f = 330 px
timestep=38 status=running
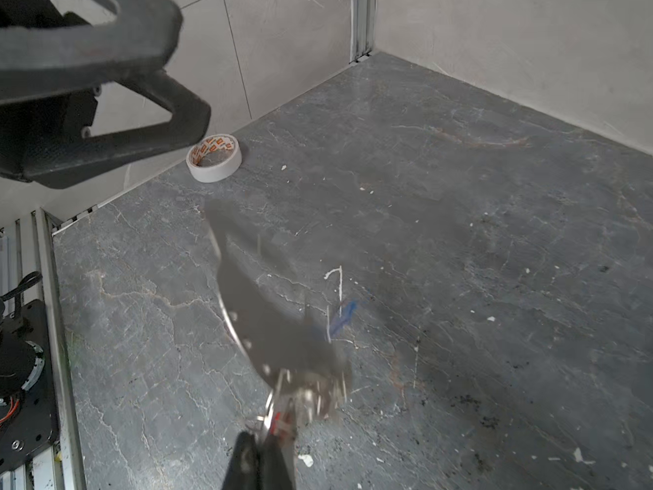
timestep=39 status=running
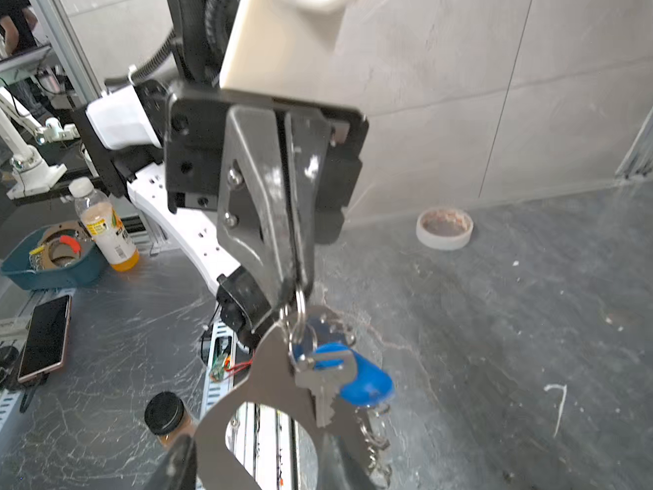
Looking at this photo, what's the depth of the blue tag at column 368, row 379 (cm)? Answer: Maybe 12.8 cm.
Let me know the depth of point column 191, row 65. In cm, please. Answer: About 20.1 cm.
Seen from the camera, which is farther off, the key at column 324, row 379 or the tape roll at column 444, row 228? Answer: The farther one is the tape roll.
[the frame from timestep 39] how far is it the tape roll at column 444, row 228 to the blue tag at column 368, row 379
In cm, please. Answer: Estimated: 60.2 cm.
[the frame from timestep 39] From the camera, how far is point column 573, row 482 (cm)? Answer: Close to 39.6 cm.
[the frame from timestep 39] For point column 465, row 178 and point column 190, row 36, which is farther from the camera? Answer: Farther: point column 465, row 178
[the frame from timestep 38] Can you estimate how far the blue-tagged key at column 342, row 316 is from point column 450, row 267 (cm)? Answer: Straight line: 13.0 cm.
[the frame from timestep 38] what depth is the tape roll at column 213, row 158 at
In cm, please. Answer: Maybe 55.4 cm.
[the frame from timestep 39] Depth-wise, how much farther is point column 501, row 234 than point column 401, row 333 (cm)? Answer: Roughly 14.4 cm farther from the camera.
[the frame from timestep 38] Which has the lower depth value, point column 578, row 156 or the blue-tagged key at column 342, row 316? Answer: The blue-tagged key at column 342, row 316, by the look of it.
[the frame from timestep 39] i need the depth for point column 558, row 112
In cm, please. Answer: Around 73.5 cm.
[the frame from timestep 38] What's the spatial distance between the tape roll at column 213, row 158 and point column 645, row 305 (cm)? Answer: About 54.7 cm apart.
